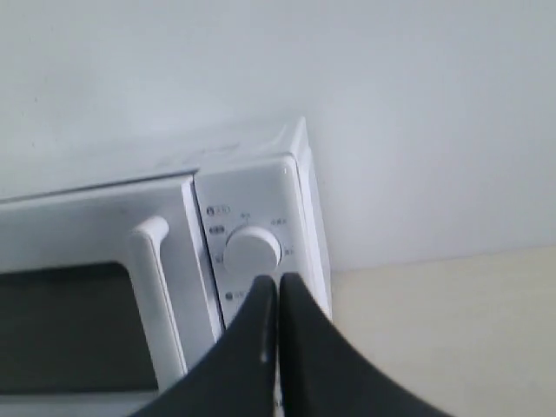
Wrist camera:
- What's the spatial distance between the surface at column 234, row 69 and the surface at column 324, row 209? Answer in metres. No need to be exact.
- roughly 0.25m
- Looking at this photo, what's the depth of the surface at column 235, row 201? Answer in metres. No need to be exact.
- roughly 0.34m
- Guess how far the surface at column 68, row 96 is from the lens. Answer in metres. No need to be exact.
- roughly 0.64m
- At what distance from the camera does the surface at column 234, row 69 appear? Answer in metres. No need to be exact.
- roughly 0.60m
- From the camera's point of view, is the surface at column 13, row 254 or the surface at column 373, row 69 farther away?
- the surface at column 373, row 69
- How far is the surface at column 324, row 209 from me, looking through this camera? Answer in metres. No need to be exact.
- roughly 0.66m
- distance from camera to the surface at column 514, row 248? Answer in metres. No need to be exact.
- roughly 0.66m
